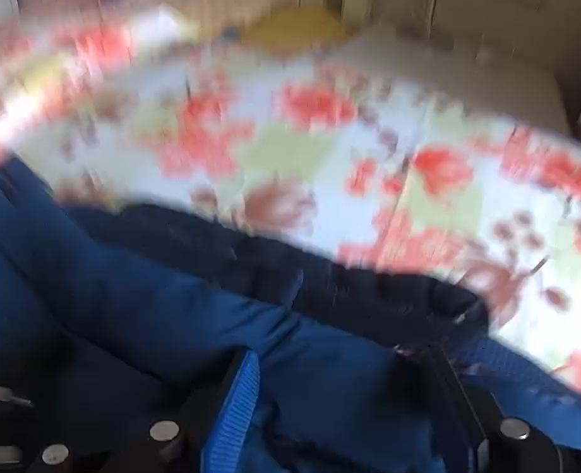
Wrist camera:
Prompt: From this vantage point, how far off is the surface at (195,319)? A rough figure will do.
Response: ~139 mm

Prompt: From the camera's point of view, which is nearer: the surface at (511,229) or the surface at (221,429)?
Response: the surface at (221,429)

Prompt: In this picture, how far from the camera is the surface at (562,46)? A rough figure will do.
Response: ~720 mm

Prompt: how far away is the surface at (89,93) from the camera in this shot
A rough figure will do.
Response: ~345 mm

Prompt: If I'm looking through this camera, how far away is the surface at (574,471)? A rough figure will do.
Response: ~56 mm

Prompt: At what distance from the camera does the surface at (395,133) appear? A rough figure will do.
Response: ~286 mm

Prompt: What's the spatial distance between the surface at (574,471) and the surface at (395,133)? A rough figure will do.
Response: ~266 mm

